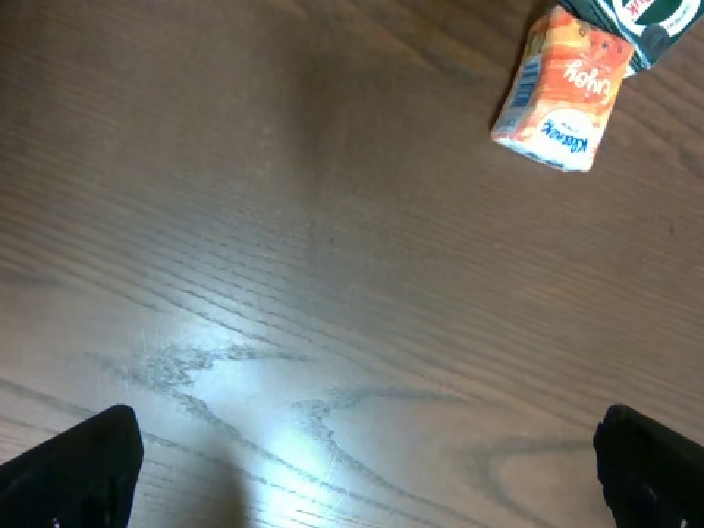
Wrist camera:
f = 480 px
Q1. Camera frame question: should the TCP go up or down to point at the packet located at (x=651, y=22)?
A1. up

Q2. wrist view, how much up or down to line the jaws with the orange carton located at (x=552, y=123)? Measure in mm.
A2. up 29 millimetres

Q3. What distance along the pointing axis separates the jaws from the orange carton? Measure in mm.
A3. 188 millimetres

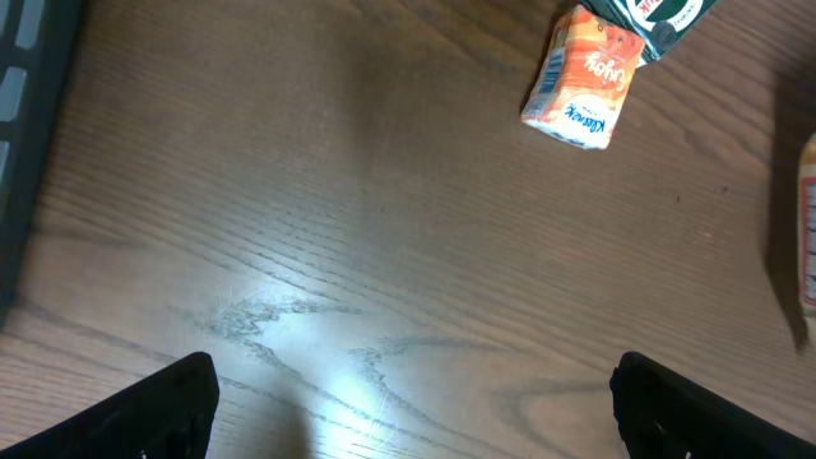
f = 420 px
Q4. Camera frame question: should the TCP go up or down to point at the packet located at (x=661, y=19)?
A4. up

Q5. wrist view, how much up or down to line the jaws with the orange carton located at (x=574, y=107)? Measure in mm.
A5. up 29 millimetres

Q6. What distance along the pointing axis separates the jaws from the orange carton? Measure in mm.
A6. 188 millimetres

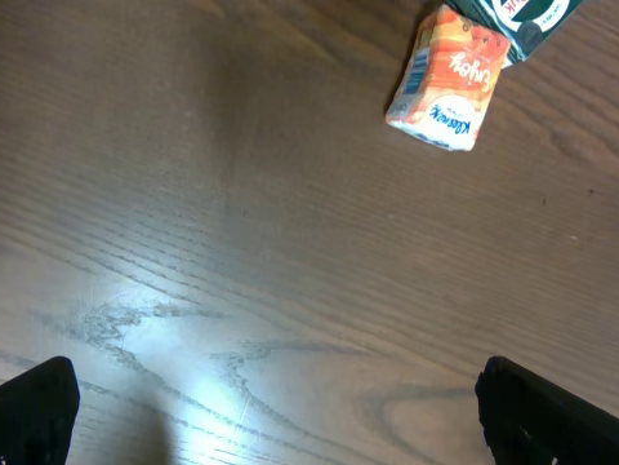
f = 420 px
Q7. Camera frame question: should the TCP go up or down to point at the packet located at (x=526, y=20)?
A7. up

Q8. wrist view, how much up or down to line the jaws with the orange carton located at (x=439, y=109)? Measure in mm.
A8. up 29 millimetres

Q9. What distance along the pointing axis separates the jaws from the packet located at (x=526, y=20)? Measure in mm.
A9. 215 millimetres

